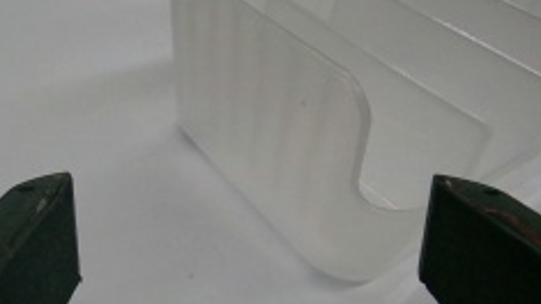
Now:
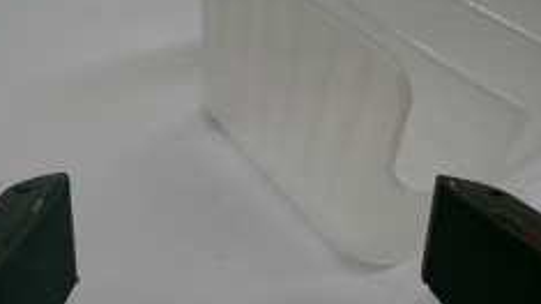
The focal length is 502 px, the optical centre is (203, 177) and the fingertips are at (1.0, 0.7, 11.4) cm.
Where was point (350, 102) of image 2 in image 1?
[314, 121]
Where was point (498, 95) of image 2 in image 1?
[462, 110]
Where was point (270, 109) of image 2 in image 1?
[241, 127]
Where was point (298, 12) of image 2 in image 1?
[261, 33]
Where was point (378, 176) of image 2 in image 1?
[344, 193]
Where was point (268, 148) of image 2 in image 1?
[240, 166]
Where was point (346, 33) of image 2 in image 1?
[307, 53]
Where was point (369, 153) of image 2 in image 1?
[333, 171]
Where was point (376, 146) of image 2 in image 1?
[338, 164]
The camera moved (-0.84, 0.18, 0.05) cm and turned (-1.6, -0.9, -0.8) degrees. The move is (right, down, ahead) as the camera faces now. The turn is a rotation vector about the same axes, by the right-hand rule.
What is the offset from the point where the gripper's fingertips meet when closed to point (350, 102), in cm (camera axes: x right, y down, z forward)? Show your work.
Same point in image 1: (314, 121)
Lens distortion: small
With the camera's turn undone = (314, 121) rotated by (1.6, 0.9, 0.8) degrees = (324, 108)
Disparity in x = 324 - 350 = -26 px
Pixels from centre = 324 - 203 = 121 px
Depth = (focal length * move right - pixels from centre * move ahead) / disparity = (502 * (-0.84) - 121 * 0.05) / (-26) = (-421.68 - 6.05) / (-26) = -427.73 / (-26) = 16.5 cm
Right of the camera = (x - centre x) * depth / focal length = (350 - 203) * 16.5 / 502 = 4.8 cm
Down from the camera = (y - centre y) * depth / focal length = (102 - 177) * 16.5 / 502 = -2.5 cm
Offset = (right, down, depth) - fingertips = (4.8, -2.5, 16.5) - (1.0, 0.7, 11.4) = (3.8, -3.2, 5.1) cm
If I closed now, would that point be between the fingertips? no
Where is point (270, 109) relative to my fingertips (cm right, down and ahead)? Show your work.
Same point in image 1: (241, 127)
Lens distortion: small
With the camera's turn undone = (241, 127) rotated by (1.6, 0.9, 0.8) degrees = (250, 113)
Disparity in x = 250 - 270 = -20 px
Pixels from centre = 250 - 203 = 47 px
Depth = (focal length * move right - pixels from centre * move ahead) / disparity = (502 * (-0.84) - 47 * 0.05) / (-20) = (-421.68 - 2.35) / (-20) = -424.03 / (-20) = 21.2 cm
Right of the camera = (x - centre x) * depth / focal length = (270 - 203) * 21.2 / 502 = 2.8 cm
Down from the camera = (y - centre y) * depth / focal length = (109 - 177) * 21.2 / 502 = -2.9 cm
Offset = (right, down, depth) - fingertips = (2.8, -2.9, 21.2) - (1.0, 0.7, 11.4) = (1.8, -3.6, 9.8) cm
If I closed now, would that point be between the fingertips? no
